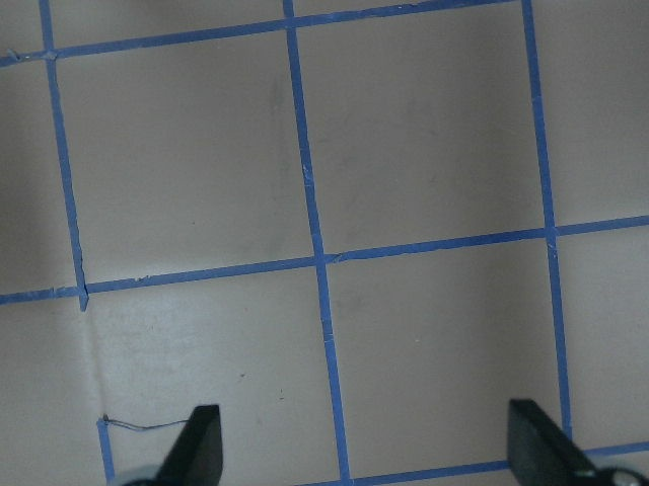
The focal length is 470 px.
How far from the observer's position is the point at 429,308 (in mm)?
486

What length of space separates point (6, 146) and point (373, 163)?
37.4cm

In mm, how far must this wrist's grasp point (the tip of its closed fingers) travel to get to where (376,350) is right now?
335

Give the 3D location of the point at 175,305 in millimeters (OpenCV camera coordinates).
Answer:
(-155, 64, 486)

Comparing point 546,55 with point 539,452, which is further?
point 546,55

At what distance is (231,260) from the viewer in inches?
19.04

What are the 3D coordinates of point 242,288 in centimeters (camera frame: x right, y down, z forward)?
(-8.6, 4.6, 48.5)

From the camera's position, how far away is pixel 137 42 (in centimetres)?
47.1

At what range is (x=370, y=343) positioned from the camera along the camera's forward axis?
48.8cm

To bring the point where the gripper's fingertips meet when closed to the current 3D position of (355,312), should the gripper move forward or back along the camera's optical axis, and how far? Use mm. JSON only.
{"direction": "forward", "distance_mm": 326}

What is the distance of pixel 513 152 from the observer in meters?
0.48

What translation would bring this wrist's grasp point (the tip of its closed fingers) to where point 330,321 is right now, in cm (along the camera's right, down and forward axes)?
(-0.8, 2.3, 32.7)

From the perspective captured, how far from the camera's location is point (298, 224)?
481 mm

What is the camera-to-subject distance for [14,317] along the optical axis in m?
0.49

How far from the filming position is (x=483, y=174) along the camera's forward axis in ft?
1.57

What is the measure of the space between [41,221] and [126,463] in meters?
0.27

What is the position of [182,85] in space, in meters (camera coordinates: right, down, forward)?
(-0.145, -0.158, 0.474)

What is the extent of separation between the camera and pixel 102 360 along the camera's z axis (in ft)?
1.60

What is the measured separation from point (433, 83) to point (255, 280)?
0.27 meters

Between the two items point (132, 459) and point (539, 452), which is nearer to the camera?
point (539, 452)

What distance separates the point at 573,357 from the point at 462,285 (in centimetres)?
13.9

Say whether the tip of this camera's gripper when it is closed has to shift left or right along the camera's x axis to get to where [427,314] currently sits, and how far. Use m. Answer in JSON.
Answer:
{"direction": "right", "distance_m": 0.092}

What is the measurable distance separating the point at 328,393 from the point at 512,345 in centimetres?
19.7

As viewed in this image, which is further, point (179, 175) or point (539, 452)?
point (179, 175)

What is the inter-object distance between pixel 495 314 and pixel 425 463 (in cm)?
17.3
